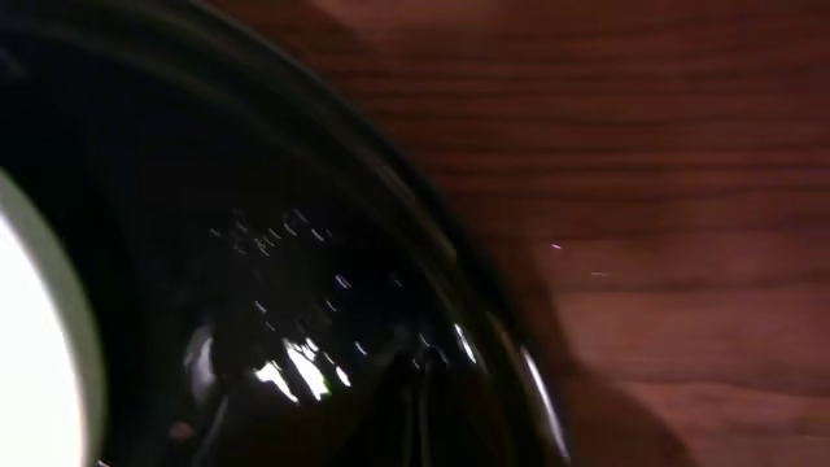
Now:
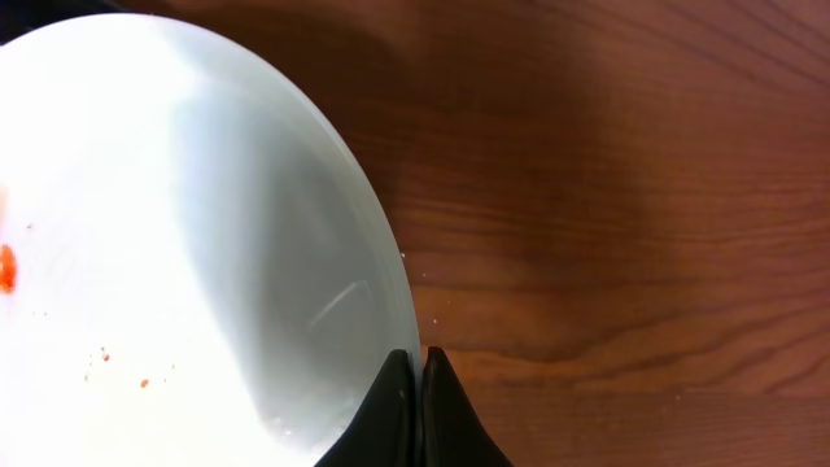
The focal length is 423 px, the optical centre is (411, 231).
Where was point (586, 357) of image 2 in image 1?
out of view
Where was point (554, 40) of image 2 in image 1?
out of view
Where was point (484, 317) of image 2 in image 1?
[704, 331]
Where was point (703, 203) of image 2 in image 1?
out of view
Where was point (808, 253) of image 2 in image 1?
out of view
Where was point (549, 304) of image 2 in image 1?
[829, 302]
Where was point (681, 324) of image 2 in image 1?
out of view
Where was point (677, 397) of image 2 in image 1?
out of view
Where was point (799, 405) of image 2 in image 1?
out of view
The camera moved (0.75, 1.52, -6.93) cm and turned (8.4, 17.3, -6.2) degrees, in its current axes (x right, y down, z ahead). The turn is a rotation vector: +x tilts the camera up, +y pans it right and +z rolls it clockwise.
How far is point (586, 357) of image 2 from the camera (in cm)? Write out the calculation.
Match in image 1: out of view, so can't triangulate
Estimated depth ≈ 23.1 cm
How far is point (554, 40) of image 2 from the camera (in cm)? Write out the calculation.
Match in image 1: out of view, so can't triangulate
Estimated depth ≈ 21.6 cm
